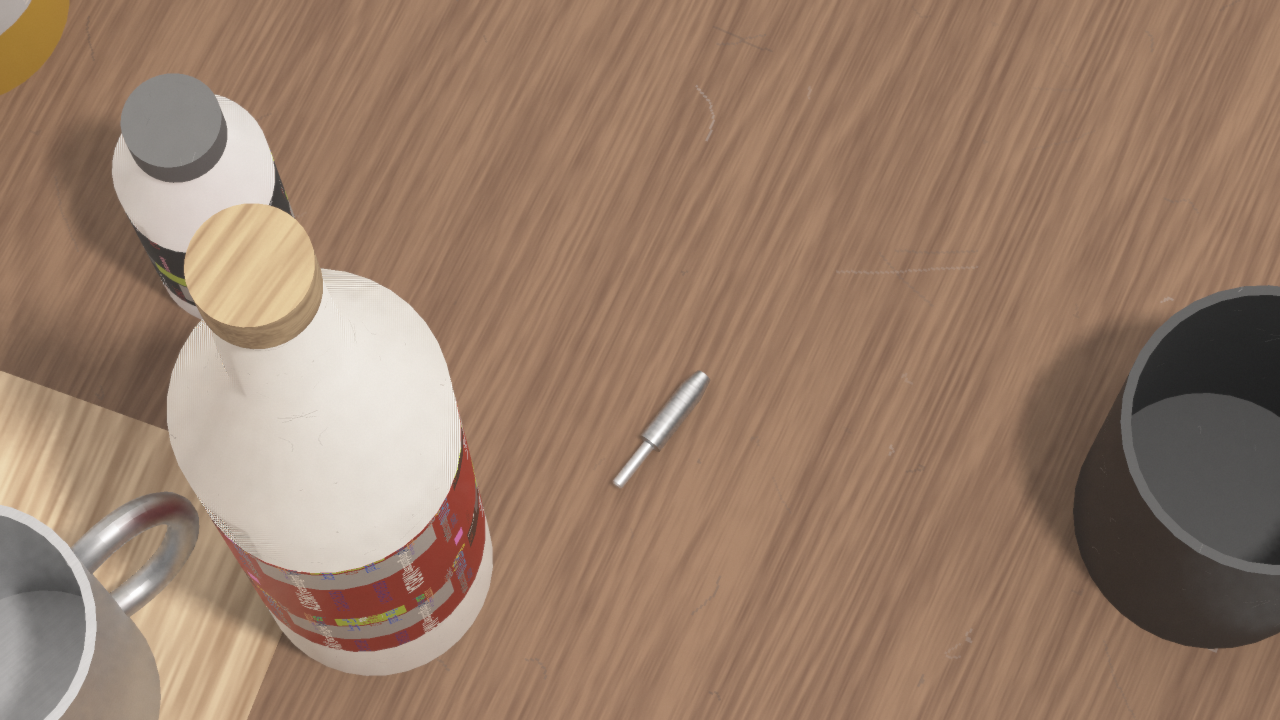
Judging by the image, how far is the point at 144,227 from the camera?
0.907 m

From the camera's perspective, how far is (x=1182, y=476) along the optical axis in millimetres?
964

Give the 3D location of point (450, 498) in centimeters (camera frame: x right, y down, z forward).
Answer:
(-5.3, 3.9, 82.1)

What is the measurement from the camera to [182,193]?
35.06 inches

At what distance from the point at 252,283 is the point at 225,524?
13.0 centimetres

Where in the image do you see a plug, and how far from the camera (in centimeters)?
[665, 423], 96.7 centimeters

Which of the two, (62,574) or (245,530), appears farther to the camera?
(62,574)

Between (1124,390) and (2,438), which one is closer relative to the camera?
(1124,390)

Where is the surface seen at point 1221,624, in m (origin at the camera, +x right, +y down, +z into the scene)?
(0.181, 0.082, 0.916)

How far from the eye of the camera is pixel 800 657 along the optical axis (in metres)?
0.953

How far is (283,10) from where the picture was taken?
1.020 m

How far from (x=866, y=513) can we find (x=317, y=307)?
32.2 centimetres

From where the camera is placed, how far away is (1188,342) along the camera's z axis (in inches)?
35.71

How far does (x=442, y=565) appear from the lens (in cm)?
86.2

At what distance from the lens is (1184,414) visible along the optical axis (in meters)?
0.970

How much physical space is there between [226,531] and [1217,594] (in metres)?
0.297

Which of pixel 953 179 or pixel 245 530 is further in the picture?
pixel 953 179

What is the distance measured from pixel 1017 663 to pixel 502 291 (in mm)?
210
